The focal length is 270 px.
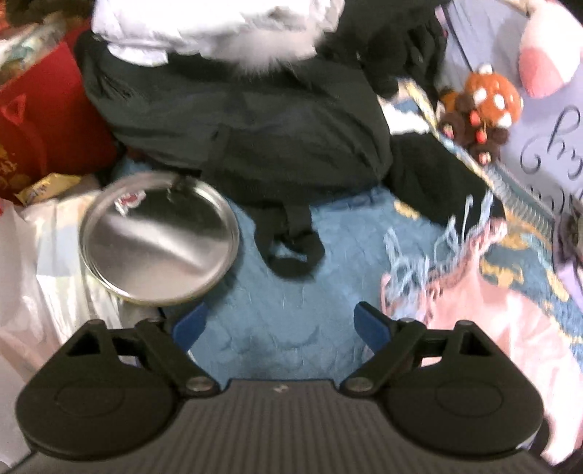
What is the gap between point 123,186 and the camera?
0.797 feet

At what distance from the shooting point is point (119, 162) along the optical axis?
295mm

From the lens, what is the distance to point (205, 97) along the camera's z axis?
0.244 metres

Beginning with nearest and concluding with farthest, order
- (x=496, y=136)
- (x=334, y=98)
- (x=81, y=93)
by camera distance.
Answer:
(x=81, y=93)
(x=334, y=98)
(x=496, y=136)

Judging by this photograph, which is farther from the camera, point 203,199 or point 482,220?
point 482,220

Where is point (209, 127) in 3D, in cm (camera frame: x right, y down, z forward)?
(-6.8, -10.6, 23.8)

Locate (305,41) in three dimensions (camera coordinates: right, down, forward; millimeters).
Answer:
(29, -243, 271)

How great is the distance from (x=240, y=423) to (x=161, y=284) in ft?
0.598

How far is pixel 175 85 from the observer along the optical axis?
0.786ft

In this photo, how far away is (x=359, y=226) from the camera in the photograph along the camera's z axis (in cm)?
29.1

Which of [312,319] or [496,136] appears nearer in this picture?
[312,319]

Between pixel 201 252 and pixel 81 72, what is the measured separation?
23.8 centimetres

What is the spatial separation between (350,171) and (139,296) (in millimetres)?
226

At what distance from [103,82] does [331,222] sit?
0.966ft

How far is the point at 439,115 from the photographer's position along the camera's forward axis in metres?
0.560

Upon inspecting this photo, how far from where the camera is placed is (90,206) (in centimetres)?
21.7

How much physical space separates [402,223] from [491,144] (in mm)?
457

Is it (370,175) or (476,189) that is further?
(476,189)

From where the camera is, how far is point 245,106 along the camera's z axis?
250 millimetres

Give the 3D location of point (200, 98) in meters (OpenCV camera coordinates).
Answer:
(-0.082, -0.143, 0.242)

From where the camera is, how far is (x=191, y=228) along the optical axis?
0.245 m

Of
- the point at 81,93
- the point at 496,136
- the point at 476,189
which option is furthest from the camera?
the point at 496,136

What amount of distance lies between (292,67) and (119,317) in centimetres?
31.7
